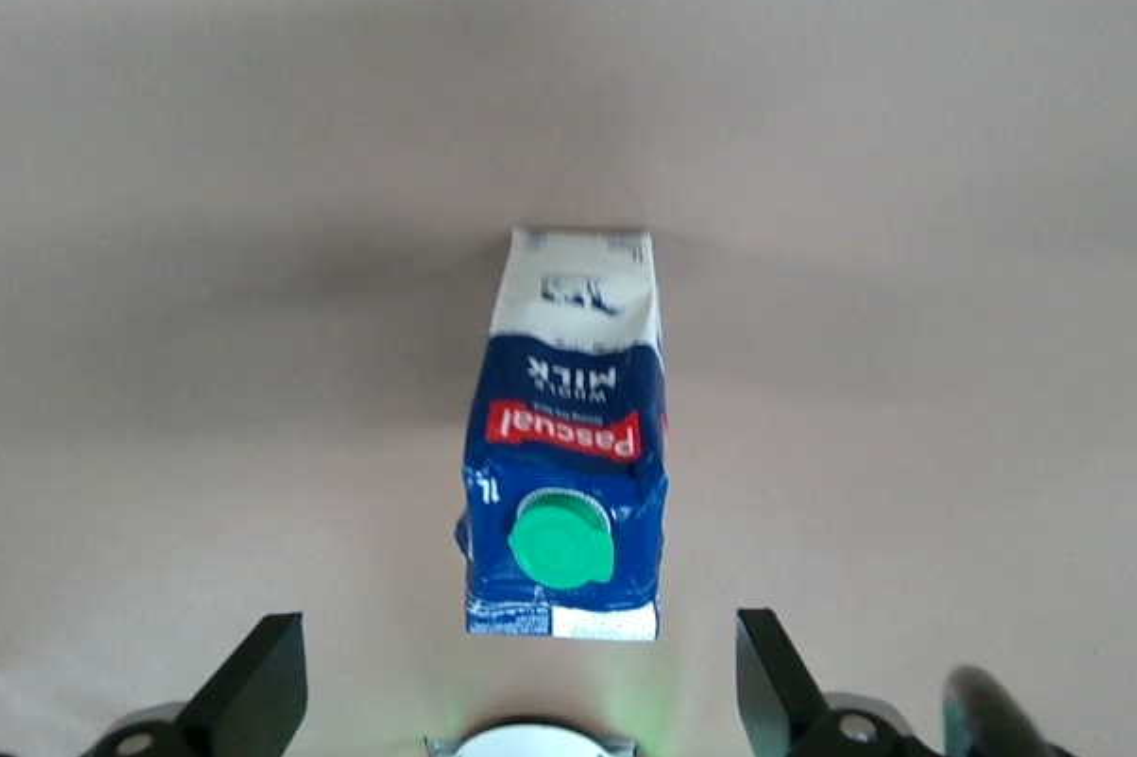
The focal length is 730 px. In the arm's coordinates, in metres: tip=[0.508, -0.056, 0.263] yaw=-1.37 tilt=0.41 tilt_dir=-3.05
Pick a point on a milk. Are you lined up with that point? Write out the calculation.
Milk: at (565, 465)
Where the gripper would land: (567, 219)
Offset right in the image ≈ 0.006 m
Offset up in the image ≈ -0.024 m
Image right, in the arm's axes = (cos(yaw), sin(yaw)) = (cos(-1.37), sin(-1.37)) = (0.199, -0.980)
Image up, in the arm's axes = (-sin(yaw), cos(yaw)) = (0.980, 0.199)
Move = offset right × image right + offset up × image up = 0.006 × (0.199, -0.980) + (-0.024) × (0.980, 0.199) = (-0.022, -0.011) m
Goal = tip + move = (0.508, -0.056) + (-0.022, -0.011) = (0.486, -0.067) m
Length of the move = √((-0.022)² + (-0.011)²) = 0.025 m
Lined up (within 0.02 m)? 0.025 ≥ 0.02, so no
